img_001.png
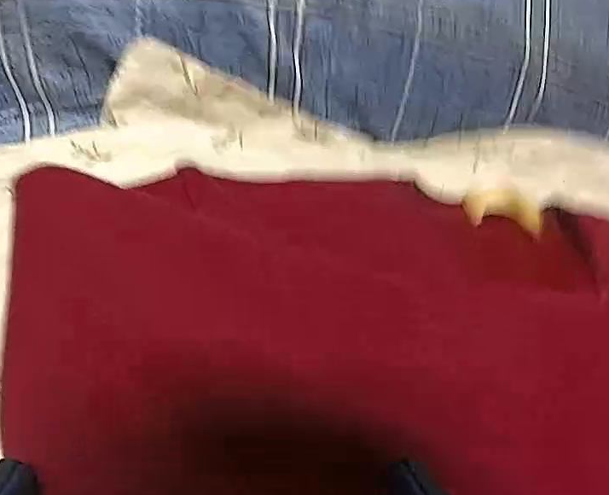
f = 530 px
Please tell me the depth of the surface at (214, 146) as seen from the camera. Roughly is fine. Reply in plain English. Maybe 248 millimetres.
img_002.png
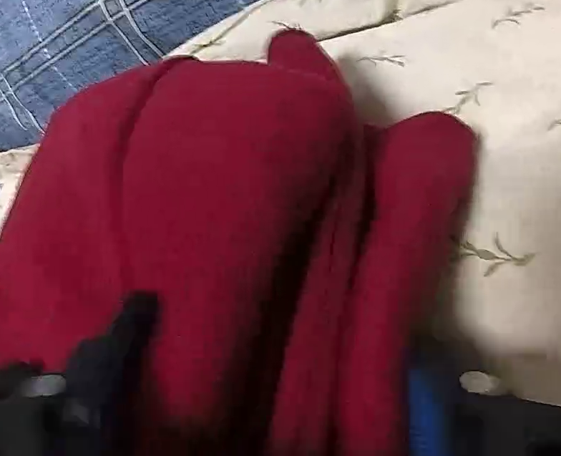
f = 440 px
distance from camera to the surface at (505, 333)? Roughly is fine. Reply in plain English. It's about 101 millimetres away.
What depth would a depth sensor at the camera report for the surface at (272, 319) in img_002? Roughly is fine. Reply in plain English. 102 millimetres, roughly.
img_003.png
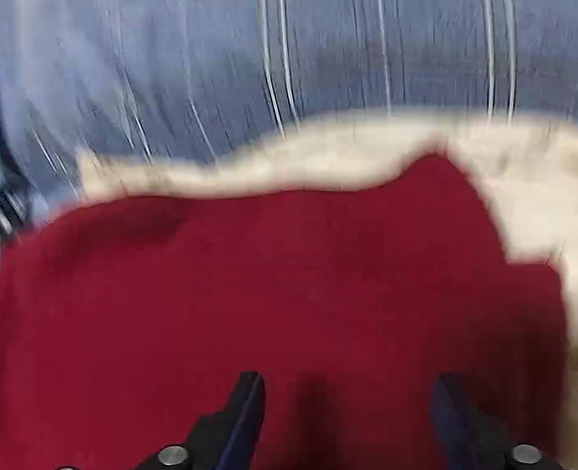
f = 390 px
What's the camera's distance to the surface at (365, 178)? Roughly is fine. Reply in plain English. Roughly 263 millimetres.
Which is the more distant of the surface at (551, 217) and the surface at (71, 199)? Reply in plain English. I'd go with the surface at (71, 199).
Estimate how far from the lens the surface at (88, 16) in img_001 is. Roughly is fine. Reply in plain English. 237 millimetres or so.
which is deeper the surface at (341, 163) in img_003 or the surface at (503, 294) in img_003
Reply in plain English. I think the surface at (341, 163) in img_003.
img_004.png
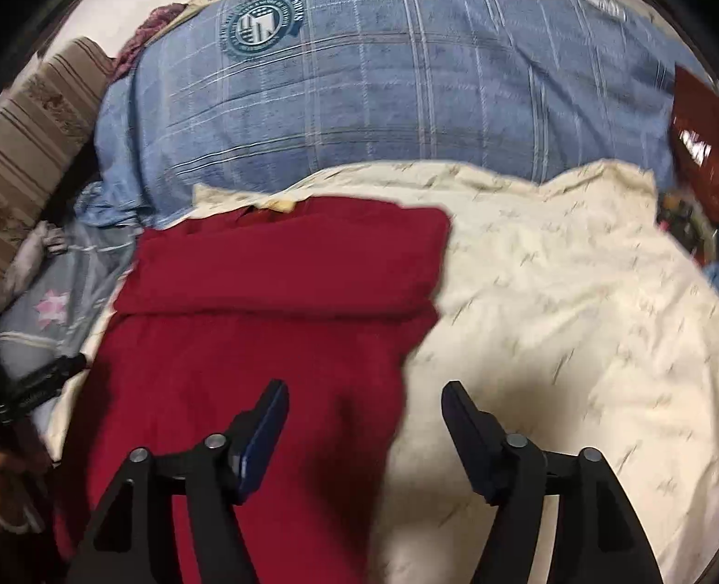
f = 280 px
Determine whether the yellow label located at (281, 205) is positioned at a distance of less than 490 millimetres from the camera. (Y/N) Y
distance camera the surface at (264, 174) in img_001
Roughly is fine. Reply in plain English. Roughly 237 millimetres from the viewpoint.
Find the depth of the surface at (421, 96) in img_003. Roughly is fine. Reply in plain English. Maybe 244 millimetres.
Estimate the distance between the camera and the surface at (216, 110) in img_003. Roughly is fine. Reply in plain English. 302 millimetres or so.
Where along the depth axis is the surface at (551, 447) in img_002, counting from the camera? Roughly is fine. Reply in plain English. It's 61 millimetres away.
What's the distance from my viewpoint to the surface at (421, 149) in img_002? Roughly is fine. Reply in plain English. That's 128 millimetres.
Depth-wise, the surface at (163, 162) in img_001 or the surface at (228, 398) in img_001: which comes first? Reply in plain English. The surface at (228, 398) in img_001 is in front.
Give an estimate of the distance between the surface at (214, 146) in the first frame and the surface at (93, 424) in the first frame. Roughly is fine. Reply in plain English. About 166 millimetres apart.
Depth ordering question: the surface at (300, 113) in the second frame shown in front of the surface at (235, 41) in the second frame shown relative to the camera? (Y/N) Y
